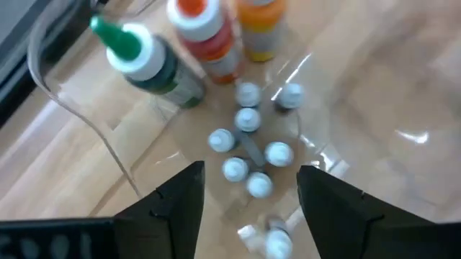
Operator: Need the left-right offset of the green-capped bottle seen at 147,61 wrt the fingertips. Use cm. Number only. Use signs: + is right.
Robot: -5.5
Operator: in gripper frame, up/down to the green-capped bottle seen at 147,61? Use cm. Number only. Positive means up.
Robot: +4.8
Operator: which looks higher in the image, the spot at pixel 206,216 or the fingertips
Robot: the fingertips
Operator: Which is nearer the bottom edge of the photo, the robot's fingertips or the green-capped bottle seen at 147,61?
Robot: the robot's fingertips
